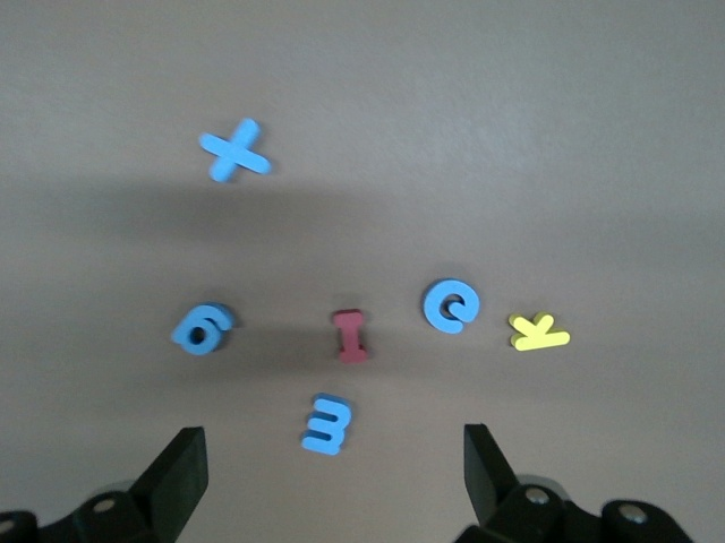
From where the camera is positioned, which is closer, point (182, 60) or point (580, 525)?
point (580, 525)

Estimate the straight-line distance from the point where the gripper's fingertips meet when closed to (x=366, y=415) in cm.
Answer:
11.5

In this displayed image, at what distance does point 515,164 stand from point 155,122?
0.20 m

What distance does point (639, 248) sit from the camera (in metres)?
0.26

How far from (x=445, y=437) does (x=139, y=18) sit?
293 mm

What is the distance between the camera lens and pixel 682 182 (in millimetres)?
247

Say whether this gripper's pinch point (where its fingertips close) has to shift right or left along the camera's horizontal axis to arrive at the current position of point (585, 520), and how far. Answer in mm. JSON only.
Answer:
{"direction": "right", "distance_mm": 62}

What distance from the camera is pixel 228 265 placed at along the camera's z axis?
251 mm

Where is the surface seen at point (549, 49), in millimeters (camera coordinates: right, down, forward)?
(98, -119, 230)

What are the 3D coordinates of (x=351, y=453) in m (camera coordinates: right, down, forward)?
(-0.009, 0.115, 0.280)

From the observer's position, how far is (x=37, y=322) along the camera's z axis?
0.834 feet

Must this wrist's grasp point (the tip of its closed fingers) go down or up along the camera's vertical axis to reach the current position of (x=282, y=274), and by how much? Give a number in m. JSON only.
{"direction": "up", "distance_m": 0.059}

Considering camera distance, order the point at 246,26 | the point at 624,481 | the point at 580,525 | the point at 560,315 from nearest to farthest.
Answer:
the point at 580,525, the point at 246,26, the point at 560,315, the point at 624,481

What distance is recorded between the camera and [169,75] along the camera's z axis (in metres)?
0.23

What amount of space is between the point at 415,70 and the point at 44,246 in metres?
0.23

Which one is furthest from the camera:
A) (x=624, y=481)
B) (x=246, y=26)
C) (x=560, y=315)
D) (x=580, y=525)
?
(x=624, y=481)

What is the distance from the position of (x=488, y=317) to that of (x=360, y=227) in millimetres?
94

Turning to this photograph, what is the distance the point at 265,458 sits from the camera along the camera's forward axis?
0.914 ft

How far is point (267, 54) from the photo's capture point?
0.23m

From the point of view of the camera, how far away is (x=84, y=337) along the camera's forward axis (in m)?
0.26

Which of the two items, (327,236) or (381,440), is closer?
(327,236)

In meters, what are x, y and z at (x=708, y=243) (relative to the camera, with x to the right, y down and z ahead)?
(0.202, -0.017, 0.256)

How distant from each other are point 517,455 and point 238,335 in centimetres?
19.4

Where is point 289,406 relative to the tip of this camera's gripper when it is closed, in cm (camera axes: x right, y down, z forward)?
(-3.6, 2.3, 10.8)

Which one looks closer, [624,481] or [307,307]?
[307,307]

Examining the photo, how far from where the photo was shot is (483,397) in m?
0.27

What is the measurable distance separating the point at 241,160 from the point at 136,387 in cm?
15.3
